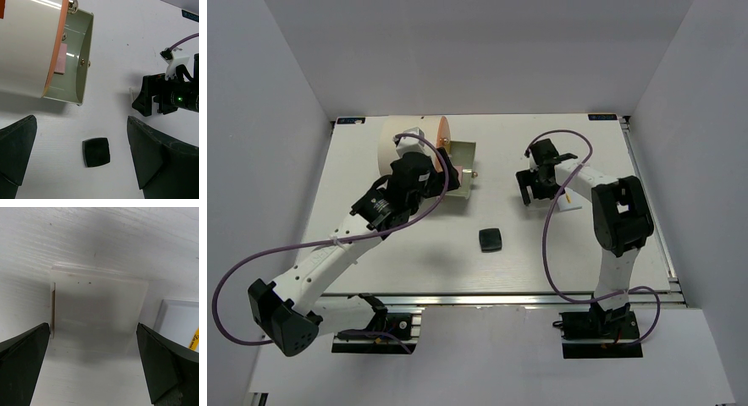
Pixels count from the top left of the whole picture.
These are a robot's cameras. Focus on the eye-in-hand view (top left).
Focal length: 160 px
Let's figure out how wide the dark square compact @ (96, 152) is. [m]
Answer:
~0.069 m
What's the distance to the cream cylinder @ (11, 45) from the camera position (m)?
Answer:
~0.169 m
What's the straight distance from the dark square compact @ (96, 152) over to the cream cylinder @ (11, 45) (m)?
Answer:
~0.311 m
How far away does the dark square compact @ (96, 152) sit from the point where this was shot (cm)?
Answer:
~39.9 cm
